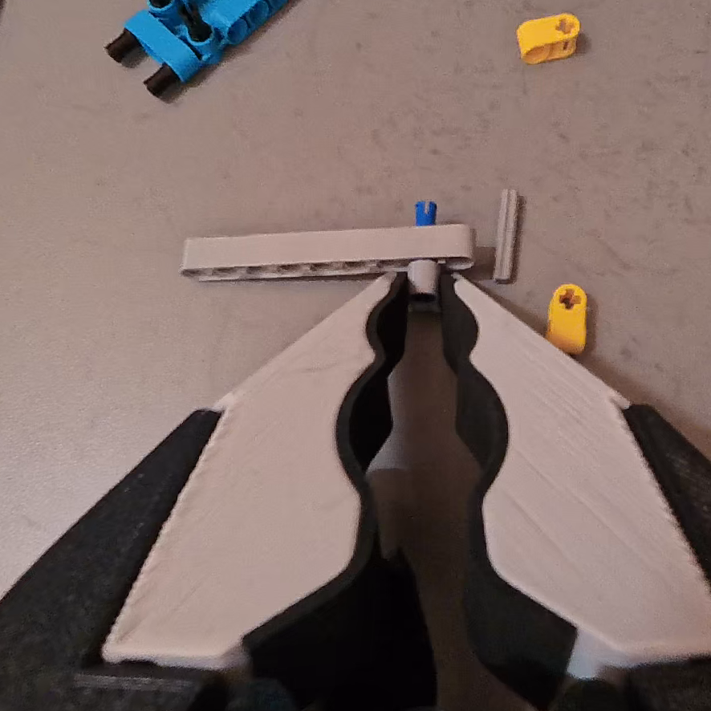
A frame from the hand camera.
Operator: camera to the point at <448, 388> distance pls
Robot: 15.0cm
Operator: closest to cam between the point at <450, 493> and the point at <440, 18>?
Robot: The point at <450, 493>
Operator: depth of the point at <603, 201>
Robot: 15.5cm
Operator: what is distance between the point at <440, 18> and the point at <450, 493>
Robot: 12.7cm
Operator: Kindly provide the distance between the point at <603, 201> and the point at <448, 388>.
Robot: 6.1cm
